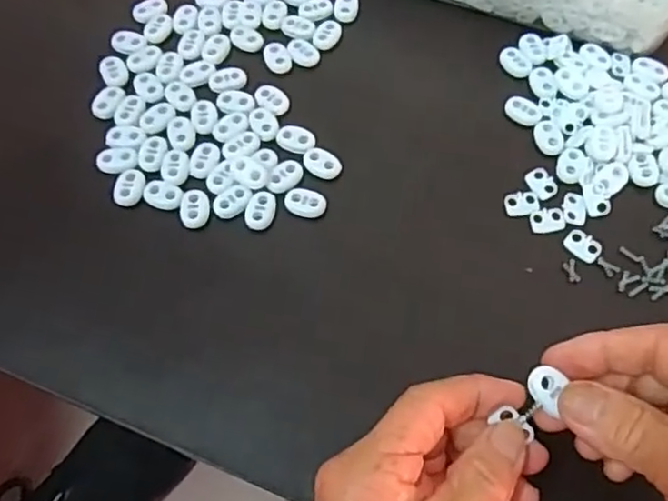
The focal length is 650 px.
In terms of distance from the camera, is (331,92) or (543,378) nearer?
(543,378)

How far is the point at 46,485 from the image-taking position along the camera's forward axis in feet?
3.271

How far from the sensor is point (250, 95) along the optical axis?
0.391 m

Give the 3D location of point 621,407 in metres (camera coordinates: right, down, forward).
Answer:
(0.106, 0.058, 0.234)

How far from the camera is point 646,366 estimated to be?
237 mm

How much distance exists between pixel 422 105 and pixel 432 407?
0.681 feet

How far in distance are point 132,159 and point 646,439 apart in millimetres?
293

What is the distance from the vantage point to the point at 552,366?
252 mm

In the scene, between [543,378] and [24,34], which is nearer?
[543,378]

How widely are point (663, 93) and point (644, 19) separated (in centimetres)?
4.5

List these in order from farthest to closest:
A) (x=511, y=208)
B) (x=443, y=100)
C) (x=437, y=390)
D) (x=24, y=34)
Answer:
(x=24, y=34) → (x=443, y=100) → (x=511, y=208) → (x=437, y=390)

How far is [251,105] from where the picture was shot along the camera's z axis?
0.388 m

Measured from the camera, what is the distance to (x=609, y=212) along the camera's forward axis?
1.131 feet

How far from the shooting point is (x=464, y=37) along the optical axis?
1.334ft

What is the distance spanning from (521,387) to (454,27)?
0.833 feet

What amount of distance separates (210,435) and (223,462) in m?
0.013

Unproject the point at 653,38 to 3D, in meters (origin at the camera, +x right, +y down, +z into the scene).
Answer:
(0.193, -0.128, 0.381)

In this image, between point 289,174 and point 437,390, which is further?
point 289,174

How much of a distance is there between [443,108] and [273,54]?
112 millimetres

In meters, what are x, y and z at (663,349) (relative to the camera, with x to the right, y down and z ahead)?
(0.120, 0.036, 0.231)

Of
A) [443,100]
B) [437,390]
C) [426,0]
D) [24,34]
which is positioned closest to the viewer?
[437,390]

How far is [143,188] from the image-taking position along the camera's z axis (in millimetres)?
365

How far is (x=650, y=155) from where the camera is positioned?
1.160 feet
